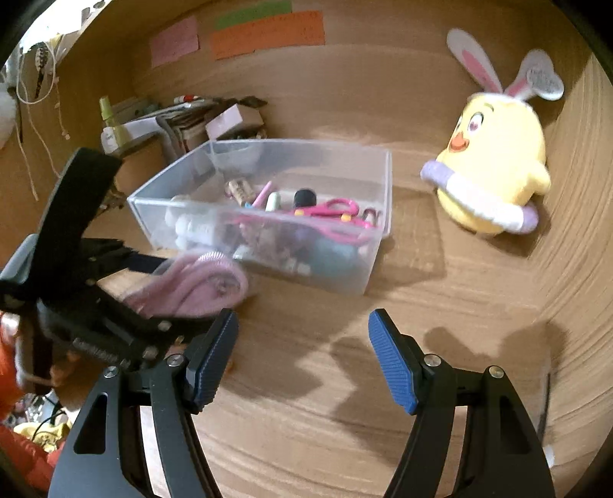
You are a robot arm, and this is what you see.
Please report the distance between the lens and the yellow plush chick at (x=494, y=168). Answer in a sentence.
I'd estimate 16.2 centimeters.
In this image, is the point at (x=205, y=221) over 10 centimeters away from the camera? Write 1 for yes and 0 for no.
1
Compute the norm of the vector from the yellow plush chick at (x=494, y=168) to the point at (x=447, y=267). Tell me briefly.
Around 11.5 centimeters.
